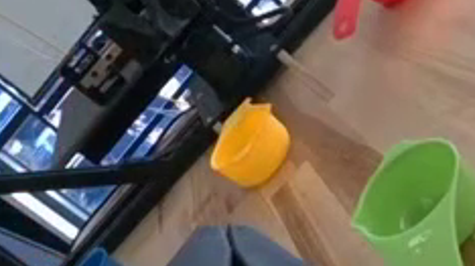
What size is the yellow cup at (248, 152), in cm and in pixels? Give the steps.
True size ~ 7.5 cm
Edges: (235, 180), (271, 108)
Size in the image = sqrt((271 - 235)**2 + (180 - 108)**2) = 80 px
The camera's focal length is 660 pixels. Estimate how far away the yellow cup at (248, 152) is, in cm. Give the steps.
Depth = focal length * true size / size in the image = 660 * 7.5 / 80 = 61.9 cm
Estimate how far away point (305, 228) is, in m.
0.48
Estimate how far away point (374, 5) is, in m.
0.64
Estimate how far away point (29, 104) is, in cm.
309.5
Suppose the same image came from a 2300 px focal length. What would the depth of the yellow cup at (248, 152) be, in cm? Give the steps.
Depth = focal length * true size / size in the image = 2300 * 7.5 / 80 = 215.6 cm
